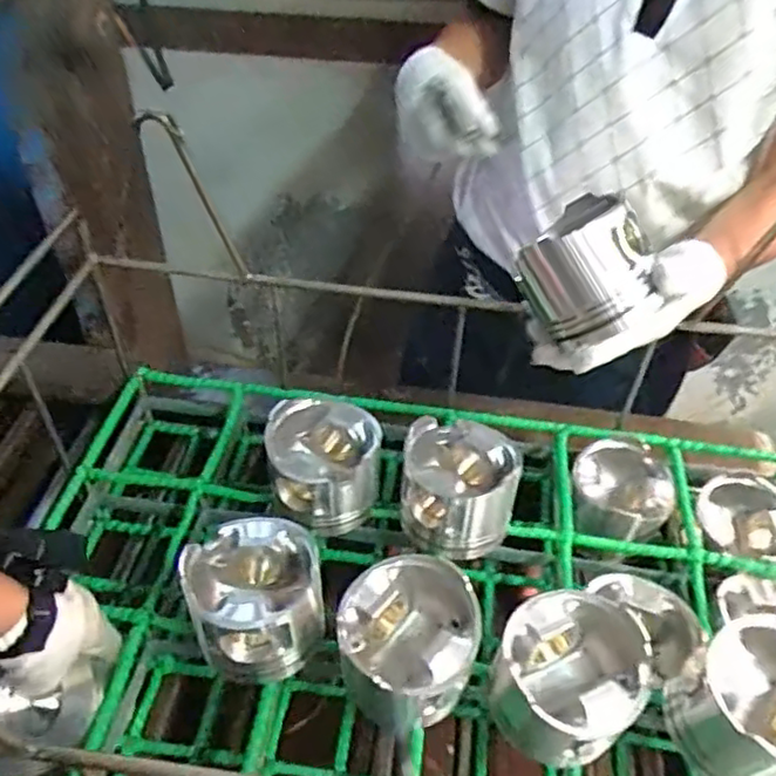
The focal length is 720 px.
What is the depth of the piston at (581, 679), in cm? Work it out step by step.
Opposite edges: (570, 589), (570, 768)
Real size ≈ 14.4 cm
Size in pixels = 768 - 589 = 179 px
Distance from the camera = focal length · real size / size in pixels = 720 · 14.4 / 179 = 57.9 cm
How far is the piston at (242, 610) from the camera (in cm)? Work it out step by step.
Opposite edges: (252, 517), (252, 684)
Real size ≈ 14.2 cm
Size in pixels = 684 - 517 = 167 px
Distance from the camera = focal length · real size / size in pixels = 720 · 14.2 / 167 = 61.2 cm
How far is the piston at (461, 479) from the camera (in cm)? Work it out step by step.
Opposite edges: (459, 419), (459, 561)
Real size ≈ 13.9 cm
Size in pixels = 561 - 419 = 142 px
Distance from the camera = focal length · real size / size in pixels = 720 · 13.9 / 142 = 70.5 cm
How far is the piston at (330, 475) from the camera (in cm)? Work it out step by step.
Opposite edges: (322, 398), (322, 536)
Real size ≈ 13.8 cm
Size in pixels = 536 - 398 = 138 px
Distance from the camera = focal length · real size / size in pixels = 720 · 13.8 / 138 = 72.0 cm
